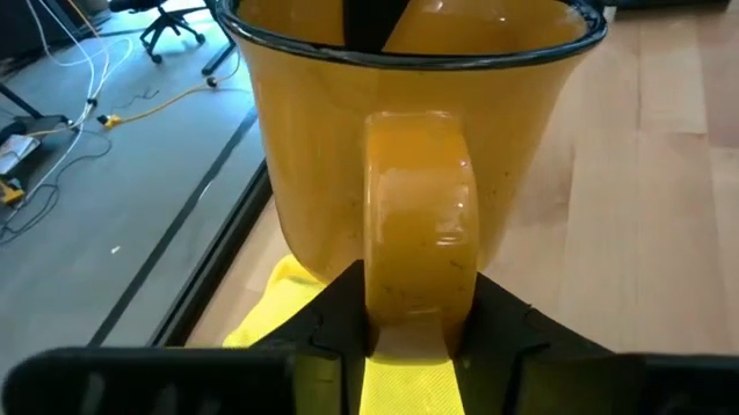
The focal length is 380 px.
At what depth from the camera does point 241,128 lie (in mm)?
2231

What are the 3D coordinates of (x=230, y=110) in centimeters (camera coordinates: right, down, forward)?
(-88.5, -61.4, 239.0)

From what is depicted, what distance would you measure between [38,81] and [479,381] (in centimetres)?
511.7

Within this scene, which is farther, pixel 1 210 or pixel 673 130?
pixel 1 210

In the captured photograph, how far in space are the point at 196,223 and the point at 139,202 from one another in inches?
20.23

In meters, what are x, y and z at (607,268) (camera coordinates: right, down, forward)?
(0.170, 0.044, 0.265)

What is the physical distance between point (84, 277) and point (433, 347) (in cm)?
230.9

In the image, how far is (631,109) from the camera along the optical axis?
340 millimetres

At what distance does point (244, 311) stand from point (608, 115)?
0.378m

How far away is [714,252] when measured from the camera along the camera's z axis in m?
0.250

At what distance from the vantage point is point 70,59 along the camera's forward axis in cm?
388.3

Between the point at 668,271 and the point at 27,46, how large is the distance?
5.354 meters

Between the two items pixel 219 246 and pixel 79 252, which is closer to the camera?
pixel 219 246

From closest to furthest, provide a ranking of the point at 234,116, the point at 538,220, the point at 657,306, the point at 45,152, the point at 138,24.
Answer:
the point at 657,306
the point at 538,220
the point at 234,116
the point at 45,152
the point at 138,24

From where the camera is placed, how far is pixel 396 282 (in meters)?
0.076

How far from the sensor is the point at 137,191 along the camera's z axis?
216.1 cm

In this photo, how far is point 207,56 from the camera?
2991mm

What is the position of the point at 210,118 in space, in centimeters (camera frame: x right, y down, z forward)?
(-101.7, -56.6, 240.3)

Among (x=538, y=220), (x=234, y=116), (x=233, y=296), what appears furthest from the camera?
(x=234, y=116)

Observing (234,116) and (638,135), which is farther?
(234,116)

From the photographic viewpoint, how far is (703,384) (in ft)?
0.111

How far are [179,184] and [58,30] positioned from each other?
316.6 centimetres

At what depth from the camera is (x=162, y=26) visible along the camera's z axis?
3264 mm
